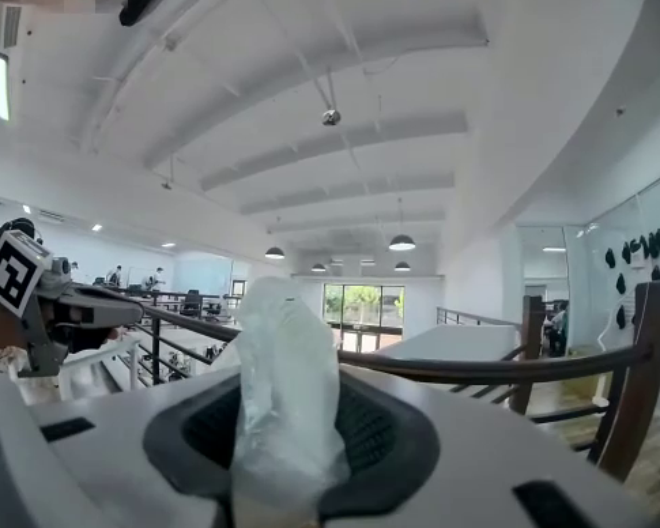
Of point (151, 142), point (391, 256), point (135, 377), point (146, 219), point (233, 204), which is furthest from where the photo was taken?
point (391, 256)

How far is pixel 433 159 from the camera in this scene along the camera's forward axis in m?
3.39

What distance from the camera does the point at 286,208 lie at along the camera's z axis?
16.735 ft

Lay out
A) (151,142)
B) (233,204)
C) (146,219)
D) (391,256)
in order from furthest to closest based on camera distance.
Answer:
(391,256) > (233,204) > (146,219) > (151,142)

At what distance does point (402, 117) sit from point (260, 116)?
6.589ft

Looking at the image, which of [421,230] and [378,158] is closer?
[378,158]

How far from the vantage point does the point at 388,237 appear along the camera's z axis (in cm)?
644.7

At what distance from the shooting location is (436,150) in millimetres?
3111

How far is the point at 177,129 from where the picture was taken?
2.29 metres

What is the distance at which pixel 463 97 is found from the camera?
6.668 ft

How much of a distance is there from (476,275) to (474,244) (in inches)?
21.51

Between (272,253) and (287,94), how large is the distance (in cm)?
348.6

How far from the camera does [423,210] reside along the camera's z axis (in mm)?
5162

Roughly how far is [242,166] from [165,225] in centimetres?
229.9

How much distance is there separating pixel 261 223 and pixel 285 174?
93.50 inches

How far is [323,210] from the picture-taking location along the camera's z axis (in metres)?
5.36

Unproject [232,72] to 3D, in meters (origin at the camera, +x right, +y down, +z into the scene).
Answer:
(-1.030, -2.181, 1.631)

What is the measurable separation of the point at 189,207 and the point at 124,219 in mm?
1537

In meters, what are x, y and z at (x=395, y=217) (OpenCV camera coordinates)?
(1.746, -1.227, 5.363)

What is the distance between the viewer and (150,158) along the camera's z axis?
2737 millimetres

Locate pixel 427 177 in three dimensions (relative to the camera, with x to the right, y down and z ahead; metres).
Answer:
(2.049, -1.741, 3.934)

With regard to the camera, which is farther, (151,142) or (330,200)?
(330,200)

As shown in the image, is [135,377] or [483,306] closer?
[135,377]
